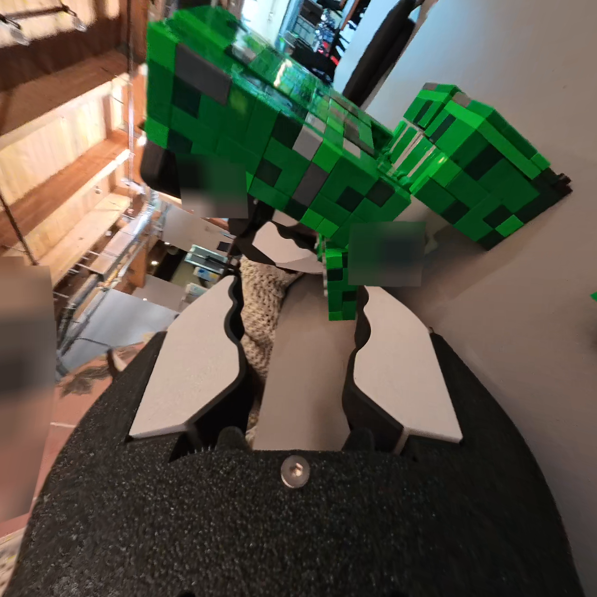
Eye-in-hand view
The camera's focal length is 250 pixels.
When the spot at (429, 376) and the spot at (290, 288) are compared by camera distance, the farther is the spot at (290, 288).
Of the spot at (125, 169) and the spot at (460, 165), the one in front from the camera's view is the spot at (460, 165).
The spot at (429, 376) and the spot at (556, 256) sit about 6.9 centimetres from each other.
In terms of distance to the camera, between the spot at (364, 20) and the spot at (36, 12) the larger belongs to the spot at (36, 12).
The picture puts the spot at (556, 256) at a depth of 9.1 centimetres.
